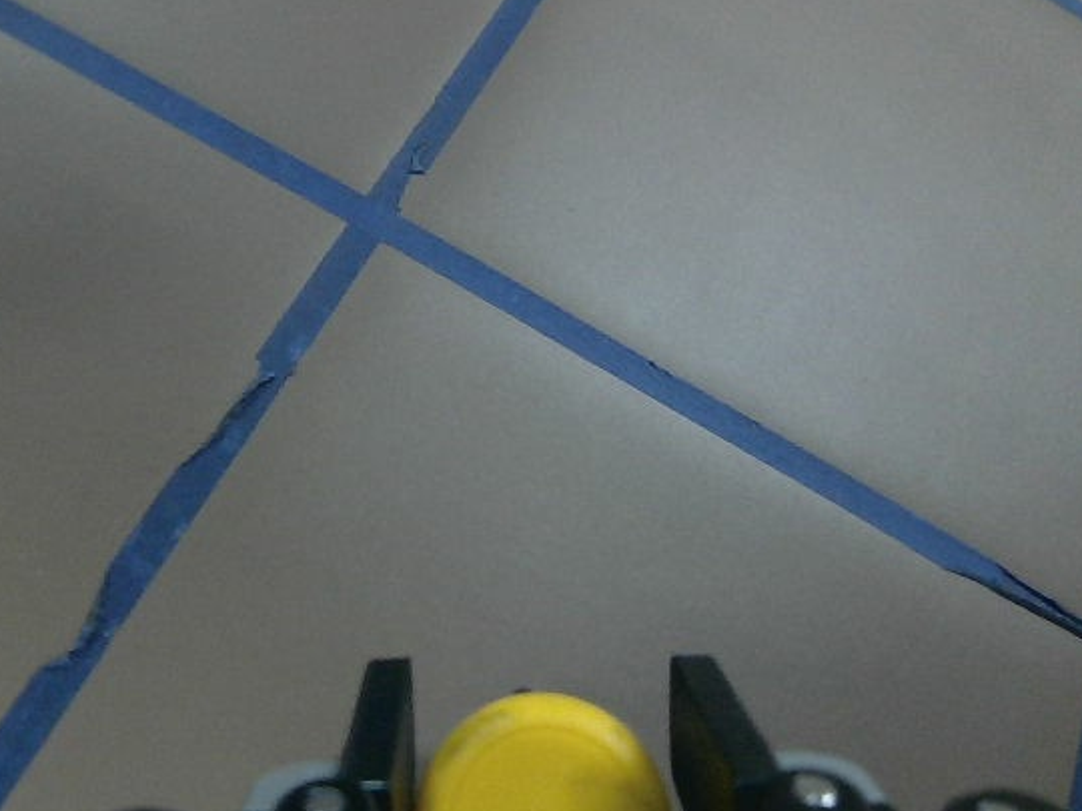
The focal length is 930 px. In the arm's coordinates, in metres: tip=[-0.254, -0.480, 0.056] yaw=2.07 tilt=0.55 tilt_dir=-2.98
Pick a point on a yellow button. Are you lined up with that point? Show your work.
Yellow button: at (539, 775)
Spot straight below the gripper: (541, 718)
Gap right in the image: about -0.006 m
Gap up in the image: about -0.009 m
Image right, in the arm's axes = (cos(yaw), sin(yaw)) = (cos(2.07), sin(2.07)) = (-0.479, 0.878)
Image up, in the arm's axes = (-sin(yaw), cos(yaw)) = (-0.878, -0.479)
Move = gap right * image right + gap up * image up = -0.006 * (-0.479, 0.878) + (-0.009) * (-0.878, -0.479) = (0.011, -0.001) m
New position = tip + move = (-0.254, -0.480) + (0.011, -0.001) = (-0.243, -0.481) m
Length of the move = sqrt(0.011^2 + (-0.001)^2) = 0.011 m
Lined up (within 0.02 m)? 0.011 < 0.02, so yes
